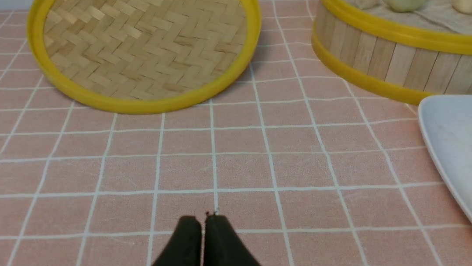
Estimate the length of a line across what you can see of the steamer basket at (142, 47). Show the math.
Physical size: about 24.3 cm
Edge pixels: (31, 48), (255, 48)
Apparent size = 255 - 31 = 224 px
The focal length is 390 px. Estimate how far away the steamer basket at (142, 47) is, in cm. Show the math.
Distance from the camera = focal length * physical size / apparent size = 390 * 24.3 / 224 = 42.3 cm
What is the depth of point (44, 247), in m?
0.28
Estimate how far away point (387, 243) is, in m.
0.28
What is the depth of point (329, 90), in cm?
41.4
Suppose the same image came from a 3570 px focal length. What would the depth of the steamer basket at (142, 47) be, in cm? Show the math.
Distance from the camera = focal length * physical size / apparent size = 3570 * 24.3 / 224 = 387.3 cm
